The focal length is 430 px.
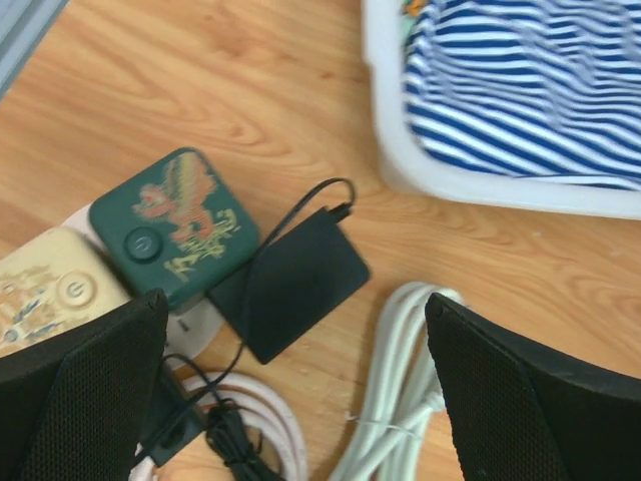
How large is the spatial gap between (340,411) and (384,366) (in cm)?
4.1

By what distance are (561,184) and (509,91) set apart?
7.9cm

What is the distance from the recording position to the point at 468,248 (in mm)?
302

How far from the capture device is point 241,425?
229 millimetres

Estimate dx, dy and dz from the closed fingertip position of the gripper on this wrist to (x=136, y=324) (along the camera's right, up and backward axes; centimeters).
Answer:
(-4.2, -0.3, 3.1)

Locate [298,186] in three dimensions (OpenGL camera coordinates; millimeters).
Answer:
(-15, 35, -285)

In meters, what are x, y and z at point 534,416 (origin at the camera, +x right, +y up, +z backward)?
(0.039, -0.032, -0.081)

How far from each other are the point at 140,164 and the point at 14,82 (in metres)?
0.096

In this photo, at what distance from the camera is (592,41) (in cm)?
30.2

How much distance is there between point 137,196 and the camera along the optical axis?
17.5 cm

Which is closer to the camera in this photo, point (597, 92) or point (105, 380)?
point (105, 380)

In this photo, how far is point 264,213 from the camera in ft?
0.906

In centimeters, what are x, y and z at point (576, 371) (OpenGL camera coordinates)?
(4.9, -2.5, -8.5)

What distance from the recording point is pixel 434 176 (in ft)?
0.617

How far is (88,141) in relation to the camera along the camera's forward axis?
26.1 cm

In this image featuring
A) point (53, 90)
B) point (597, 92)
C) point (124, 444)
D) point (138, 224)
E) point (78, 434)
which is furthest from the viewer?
point (597, 92)

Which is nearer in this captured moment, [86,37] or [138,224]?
[138,224]

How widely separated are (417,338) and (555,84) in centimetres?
17.8

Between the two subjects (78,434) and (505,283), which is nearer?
(78,434)

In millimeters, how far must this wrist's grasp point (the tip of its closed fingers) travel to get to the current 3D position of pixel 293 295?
56

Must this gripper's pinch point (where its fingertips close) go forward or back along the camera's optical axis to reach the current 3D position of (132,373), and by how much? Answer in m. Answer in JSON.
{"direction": "back", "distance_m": 0.034}

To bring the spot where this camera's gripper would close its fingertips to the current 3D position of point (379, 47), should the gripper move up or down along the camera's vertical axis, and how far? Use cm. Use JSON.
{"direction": "up", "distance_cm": 10.7}

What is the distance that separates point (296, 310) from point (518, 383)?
0.415 ft

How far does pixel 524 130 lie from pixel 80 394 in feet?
0.798

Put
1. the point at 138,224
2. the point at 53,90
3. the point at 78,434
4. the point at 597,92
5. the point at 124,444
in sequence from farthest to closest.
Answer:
the point at 597,92 → the point at 53,90 → the point at 138,224 → the point at 124,444 → the point at 78,434

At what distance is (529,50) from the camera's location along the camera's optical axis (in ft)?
0.893

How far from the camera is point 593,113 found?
27.2 cm
